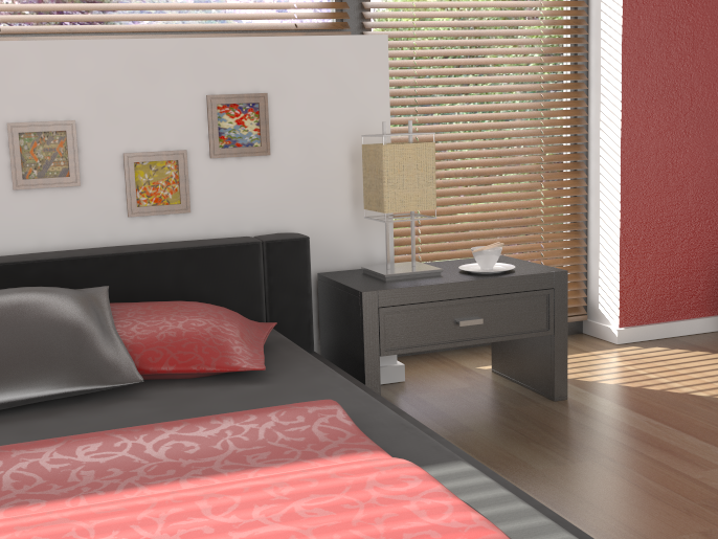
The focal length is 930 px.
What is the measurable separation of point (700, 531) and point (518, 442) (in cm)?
66

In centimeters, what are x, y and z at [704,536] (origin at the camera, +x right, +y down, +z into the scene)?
(75, 58, 207)

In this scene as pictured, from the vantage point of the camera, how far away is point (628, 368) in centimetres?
340

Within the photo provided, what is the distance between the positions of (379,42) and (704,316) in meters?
1.83

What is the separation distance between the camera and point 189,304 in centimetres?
245

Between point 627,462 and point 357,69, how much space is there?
4.91 ft

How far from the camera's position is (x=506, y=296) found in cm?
292

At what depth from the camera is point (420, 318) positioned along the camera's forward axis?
2.82m

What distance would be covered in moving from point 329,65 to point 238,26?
0.40 metres

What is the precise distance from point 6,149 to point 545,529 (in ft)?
6.63

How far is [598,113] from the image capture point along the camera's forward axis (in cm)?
376

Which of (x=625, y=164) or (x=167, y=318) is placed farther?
(x=625, y=164)

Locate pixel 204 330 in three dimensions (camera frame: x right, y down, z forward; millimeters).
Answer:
(-388, 153, 2311)

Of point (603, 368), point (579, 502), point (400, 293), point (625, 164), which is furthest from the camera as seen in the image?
point (625, 164)

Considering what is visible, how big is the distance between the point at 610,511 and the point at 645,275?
175 cm

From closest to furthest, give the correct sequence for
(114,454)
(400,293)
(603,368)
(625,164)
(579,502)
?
(114,454), (579,502), (400,293), (603,368), (625,164)

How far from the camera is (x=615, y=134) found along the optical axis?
12.0ft

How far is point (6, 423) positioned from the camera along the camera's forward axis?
196 cm

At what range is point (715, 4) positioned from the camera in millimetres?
3719

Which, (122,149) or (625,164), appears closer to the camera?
(122,149)

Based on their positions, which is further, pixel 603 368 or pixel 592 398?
pixel 603 368

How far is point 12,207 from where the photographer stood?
2.75 metres

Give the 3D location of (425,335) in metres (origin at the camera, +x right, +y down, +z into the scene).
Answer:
(0.20, 0.20, 2.84)
